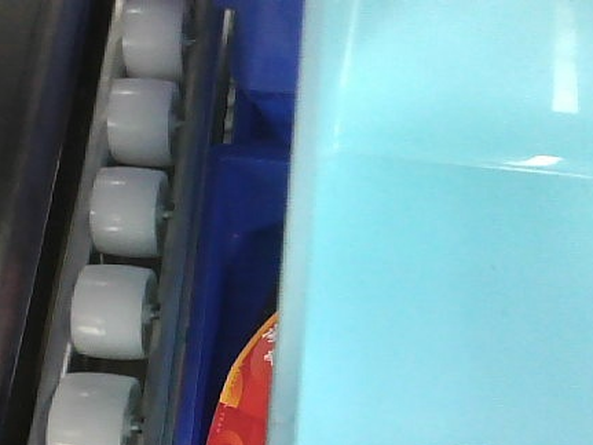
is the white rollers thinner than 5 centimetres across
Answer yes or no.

Yes.

